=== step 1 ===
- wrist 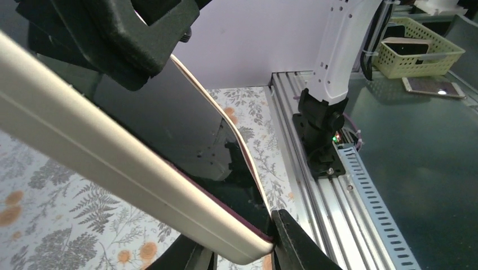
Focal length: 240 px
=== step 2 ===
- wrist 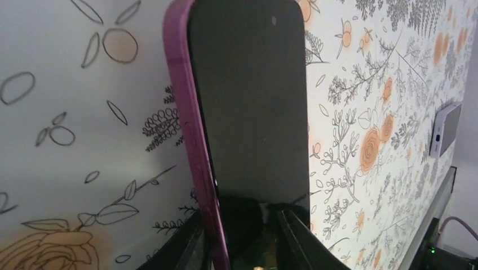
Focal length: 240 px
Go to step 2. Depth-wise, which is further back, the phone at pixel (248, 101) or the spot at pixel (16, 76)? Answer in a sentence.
The phone at pixel (248, 101) is the more distant one.
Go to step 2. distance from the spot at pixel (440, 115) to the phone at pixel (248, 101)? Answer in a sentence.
That's roughly 41.1 cm.
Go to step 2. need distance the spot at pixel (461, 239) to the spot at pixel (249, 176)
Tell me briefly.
~92.9 cm
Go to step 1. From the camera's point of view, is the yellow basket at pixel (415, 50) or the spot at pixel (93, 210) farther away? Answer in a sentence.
The yellow basket at pixel (415, 50), it's more distant.
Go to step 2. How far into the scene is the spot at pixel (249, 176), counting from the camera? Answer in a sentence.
It's roughly 9.7 cm from the lens.
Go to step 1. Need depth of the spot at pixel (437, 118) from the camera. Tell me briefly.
Estimated at 63.8 cm.
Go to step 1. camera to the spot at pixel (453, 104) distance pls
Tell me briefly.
67.7 cm or so.
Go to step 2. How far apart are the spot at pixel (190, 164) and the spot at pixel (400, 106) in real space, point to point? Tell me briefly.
About 24.6 cm apart.
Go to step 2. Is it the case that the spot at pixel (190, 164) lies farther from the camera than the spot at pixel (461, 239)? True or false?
false
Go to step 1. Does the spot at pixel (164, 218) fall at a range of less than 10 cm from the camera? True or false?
true
